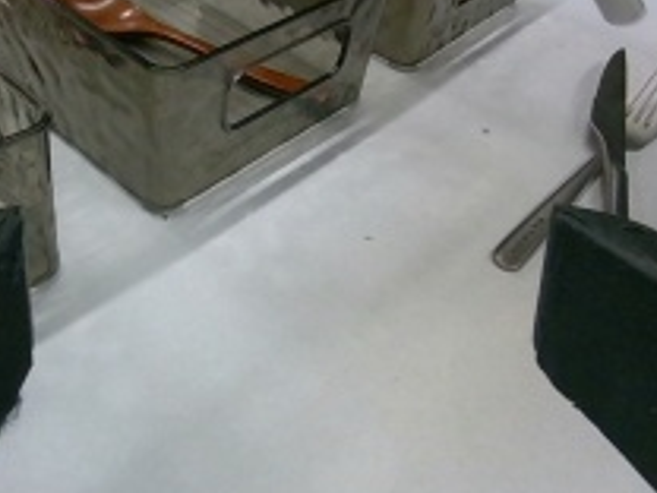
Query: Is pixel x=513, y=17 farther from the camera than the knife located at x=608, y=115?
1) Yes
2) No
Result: 1
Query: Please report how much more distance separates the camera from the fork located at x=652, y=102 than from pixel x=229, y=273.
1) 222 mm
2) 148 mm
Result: 2
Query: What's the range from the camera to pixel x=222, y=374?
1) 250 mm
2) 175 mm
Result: 1
